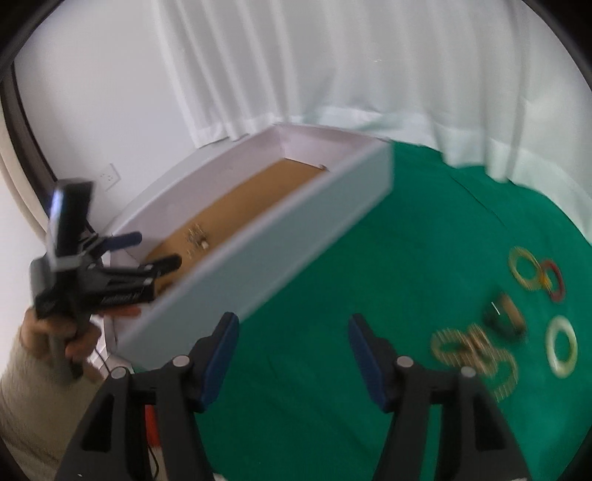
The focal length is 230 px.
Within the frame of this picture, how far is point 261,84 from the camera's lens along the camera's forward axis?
1.877 feet

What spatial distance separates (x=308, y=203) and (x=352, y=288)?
0.118m

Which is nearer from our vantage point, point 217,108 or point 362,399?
point 362,399

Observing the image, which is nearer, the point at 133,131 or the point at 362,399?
the point at 362,399

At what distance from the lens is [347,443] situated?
0.156 metres

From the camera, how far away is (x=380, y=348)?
0.080 m

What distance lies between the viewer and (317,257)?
0.319 metres

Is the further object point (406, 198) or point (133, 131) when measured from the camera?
point (133, 131)

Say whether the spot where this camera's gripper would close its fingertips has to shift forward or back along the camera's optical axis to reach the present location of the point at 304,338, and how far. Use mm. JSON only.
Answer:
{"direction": "forward", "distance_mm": 118}

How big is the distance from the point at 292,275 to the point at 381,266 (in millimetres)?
120

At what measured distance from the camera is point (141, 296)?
0.170 meters

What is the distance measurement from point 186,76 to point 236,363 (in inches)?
40.70

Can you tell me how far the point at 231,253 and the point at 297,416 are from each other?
0.589ft

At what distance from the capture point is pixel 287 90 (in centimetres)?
51.3

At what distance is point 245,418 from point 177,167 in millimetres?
990

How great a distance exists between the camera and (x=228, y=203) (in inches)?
18.21

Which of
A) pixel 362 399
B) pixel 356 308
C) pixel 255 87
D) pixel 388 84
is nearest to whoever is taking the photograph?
pixel 362 399

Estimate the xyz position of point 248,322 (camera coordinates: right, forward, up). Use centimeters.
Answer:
(-5.7, 27.9, -8.6)

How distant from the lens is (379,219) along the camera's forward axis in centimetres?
34.0

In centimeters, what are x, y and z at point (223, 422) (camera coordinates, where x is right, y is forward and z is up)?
(-7.8, 19.4, -18.7)

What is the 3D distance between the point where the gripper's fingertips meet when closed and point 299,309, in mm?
149

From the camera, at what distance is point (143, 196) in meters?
0.788

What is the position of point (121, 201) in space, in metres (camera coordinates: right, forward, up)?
(-0.752, 0.764, 0.236)

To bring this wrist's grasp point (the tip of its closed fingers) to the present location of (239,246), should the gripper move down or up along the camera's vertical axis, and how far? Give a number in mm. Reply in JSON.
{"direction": "up", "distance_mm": 45}

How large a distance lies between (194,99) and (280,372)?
3.365 feet

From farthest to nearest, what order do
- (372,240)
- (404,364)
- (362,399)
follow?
1. (372,240)
2. (362,399)
3. (404,364)

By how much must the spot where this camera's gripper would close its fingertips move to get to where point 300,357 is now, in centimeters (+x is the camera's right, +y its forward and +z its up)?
(0.8, 10.4, -7.6)
